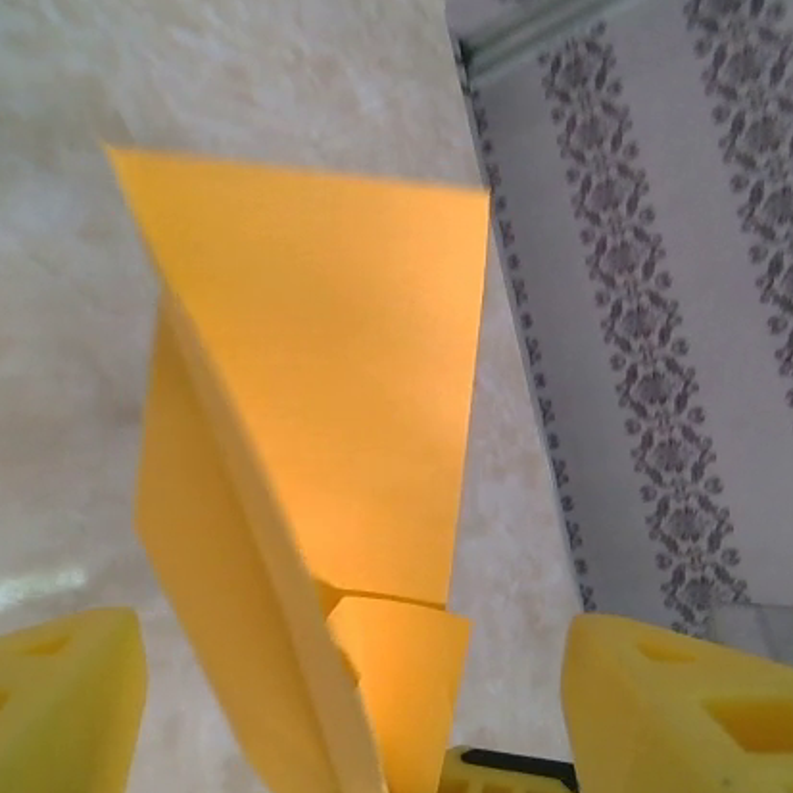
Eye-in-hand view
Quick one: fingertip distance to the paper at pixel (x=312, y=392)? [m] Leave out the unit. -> 0.070
